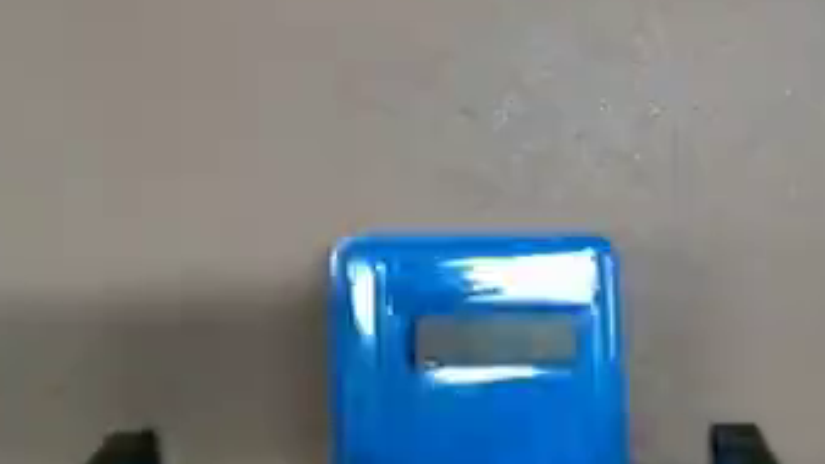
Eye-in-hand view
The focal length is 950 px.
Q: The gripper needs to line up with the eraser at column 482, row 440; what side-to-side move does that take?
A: Should be 0.6 cm to the right.
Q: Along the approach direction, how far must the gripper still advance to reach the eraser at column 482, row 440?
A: That'd be 0.6 cm.
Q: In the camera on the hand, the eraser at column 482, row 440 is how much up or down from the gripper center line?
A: Approximately 0.4 cm down.
